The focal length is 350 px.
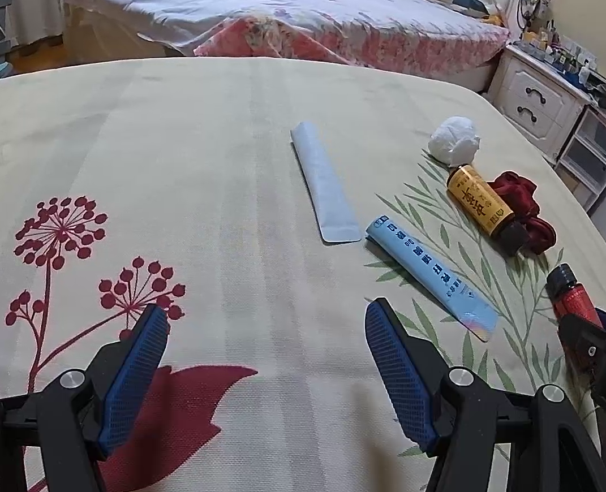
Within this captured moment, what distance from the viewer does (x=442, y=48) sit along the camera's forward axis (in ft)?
3.10

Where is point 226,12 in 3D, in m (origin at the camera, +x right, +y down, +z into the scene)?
(-0.120, -0.391, 0.478)

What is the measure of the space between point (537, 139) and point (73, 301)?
2002mm

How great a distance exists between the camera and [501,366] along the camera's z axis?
0.15 m

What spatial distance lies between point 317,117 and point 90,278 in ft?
0.68

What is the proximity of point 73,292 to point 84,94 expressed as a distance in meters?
0.21

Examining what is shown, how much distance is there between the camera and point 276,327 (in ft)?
0.48

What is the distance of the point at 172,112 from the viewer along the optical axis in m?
0.24

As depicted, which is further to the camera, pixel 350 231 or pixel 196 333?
pixel 350 231

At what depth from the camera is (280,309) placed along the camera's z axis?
0.15m

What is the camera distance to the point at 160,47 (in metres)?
0.58

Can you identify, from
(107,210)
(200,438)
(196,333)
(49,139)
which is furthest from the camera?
(49,139)

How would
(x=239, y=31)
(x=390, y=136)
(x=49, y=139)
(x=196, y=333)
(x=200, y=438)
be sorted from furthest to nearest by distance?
(x=239, y=31)
(x=390, y=136)
(x=49, y=139)
(x=196, y=333)
(x=200, y=438)

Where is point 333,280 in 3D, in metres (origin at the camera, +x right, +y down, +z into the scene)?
(0.015, 0.017, 0.169)

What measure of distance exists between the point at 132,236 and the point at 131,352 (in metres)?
0.09

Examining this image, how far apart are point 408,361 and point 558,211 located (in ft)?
0.88

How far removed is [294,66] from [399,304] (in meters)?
0.28

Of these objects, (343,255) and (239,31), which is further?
(239,31)

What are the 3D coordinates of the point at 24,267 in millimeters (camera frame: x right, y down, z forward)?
(-139, 14, 134)

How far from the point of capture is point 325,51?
1.816 feet

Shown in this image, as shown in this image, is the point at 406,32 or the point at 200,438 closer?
the point at 200,438

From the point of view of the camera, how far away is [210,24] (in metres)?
0.48

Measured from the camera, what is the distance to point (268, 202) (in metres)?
0.20
